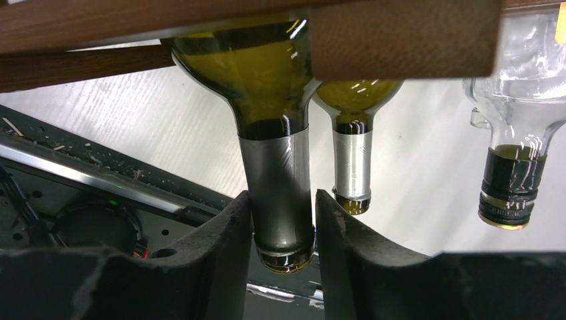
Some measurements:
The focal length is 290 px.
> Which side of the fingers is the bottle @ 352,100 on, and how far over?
Right 4.4 centimeters
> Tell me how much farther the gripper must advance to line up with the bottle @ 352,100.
6.6 centimeters
